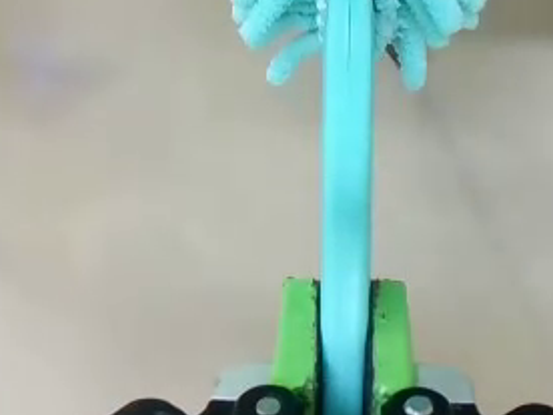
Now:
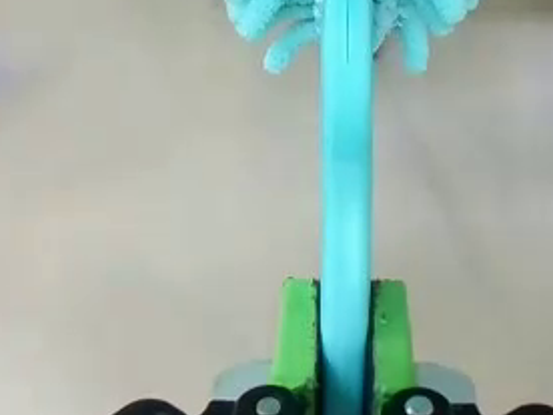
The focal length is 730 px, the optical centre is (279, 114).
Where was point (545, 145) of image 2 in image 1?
out of view
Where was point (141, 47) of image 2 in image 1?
[192, 51]
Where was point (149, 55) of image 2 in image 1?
[199, 59]
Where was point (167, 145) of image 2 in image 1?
[210, 143]
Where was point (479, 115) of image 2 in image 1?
[502, 128]
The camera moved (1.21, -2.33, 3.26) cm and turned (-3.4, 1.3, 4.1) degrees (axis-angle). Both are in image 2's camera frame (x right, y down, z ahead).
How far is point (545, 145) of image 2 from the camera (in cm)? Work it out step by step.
Same point in image 1: out of view, so can't triangulate
Depth by eye ≈ 32.4 cm
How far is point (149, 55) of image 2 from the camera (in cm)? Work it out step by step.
Same point in image 1: (199, 59)
Lens distortion: small
Corrected for the turn = (199, 59) rotated by (3.4, -1.3, -4.1) degrees = (176, 22)
Shift in y = 22 − 55 = -33 px
Pixels from centre = 22 − 114 = -92 px
Depth = (focal length × move down − pixels from centre × move ahead) / shift = (730 × (-2.33) − (-92) × 3.26) / (-33) = (-1700.9 − (-299.92)) / (-33) = -1400.98 / (-33) = 42.5 cm
